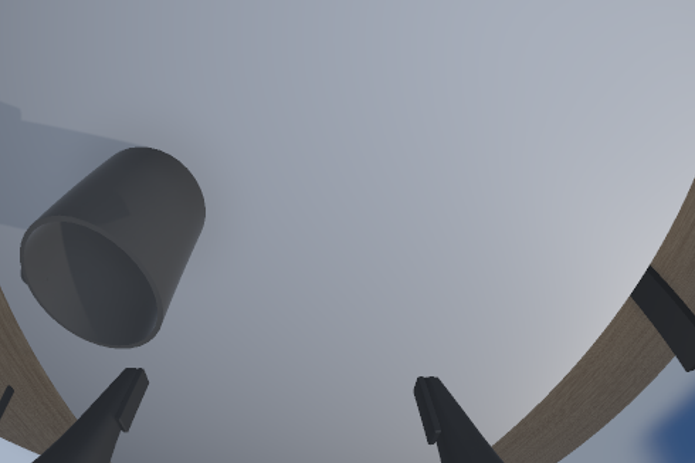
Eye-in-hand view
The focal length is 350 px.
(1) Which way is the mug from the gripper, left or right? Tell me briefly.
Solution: Left, as far as I can tell.
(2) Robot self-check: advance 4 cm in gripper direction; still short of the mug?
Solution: yes
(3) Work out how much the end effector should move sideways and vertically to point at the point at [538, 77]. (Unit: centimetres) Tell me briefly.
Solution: 16.4 cm to the right and 12.2 cm up, roughly.
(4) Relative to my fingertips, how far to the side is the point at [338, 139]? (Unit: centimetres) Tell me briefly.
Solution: 3.0 cm to the right.
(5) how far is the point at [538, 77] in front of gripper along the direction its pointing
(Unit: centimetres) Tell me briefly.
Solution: Something like 12.3 cm.
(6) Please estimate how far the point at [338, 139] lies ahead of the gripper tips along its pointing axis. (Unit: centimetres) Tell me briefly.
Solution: Roughly 13.0 cm ahead of the tips.
